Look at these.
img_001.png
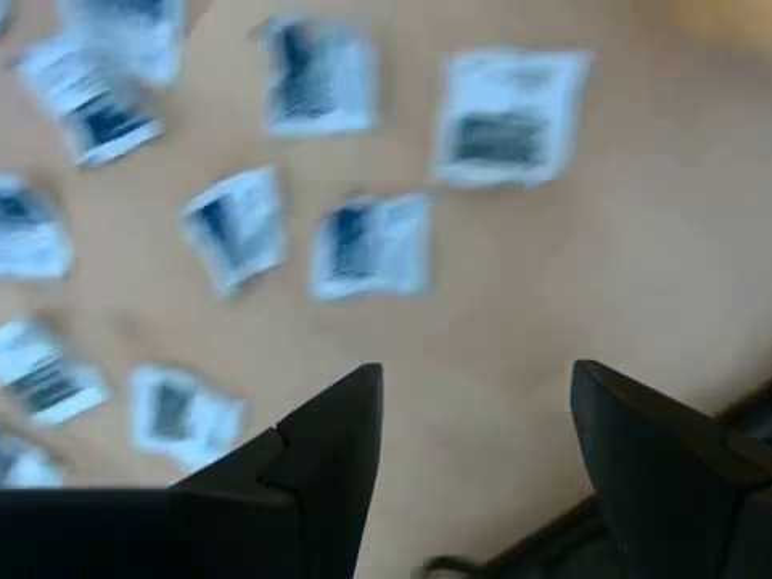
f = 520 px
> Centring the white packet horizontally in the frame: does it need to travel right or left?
left
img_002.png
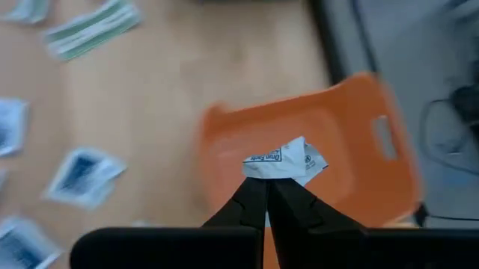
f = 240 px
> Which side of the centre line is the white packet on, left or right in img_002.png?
left
